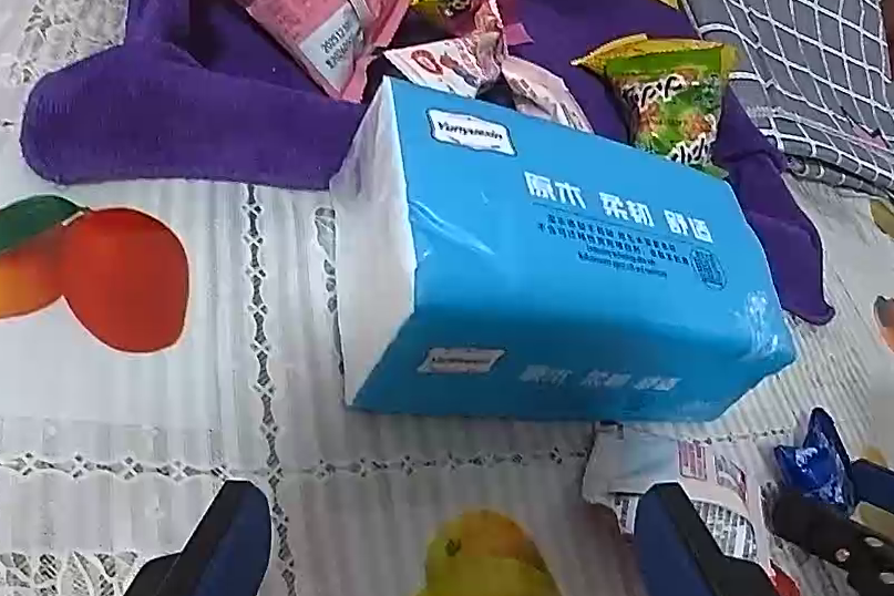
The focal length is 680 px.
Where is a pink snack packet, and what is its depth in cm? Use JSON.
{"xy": [319, 1], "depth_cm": 24.1}
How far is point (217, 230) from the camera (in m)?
0.214
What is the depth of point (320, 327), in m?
0.212
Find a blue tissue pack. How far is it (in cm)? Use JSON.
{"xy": [522, 266], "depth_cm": 17.9}
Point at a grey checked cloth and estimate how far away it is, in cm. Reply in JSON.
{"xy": [805, 31], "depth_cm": 51.0}
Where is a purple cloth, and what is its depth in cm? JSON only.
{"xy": [196, 96], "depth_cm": 19.7}
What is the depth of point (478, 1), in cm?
31.0
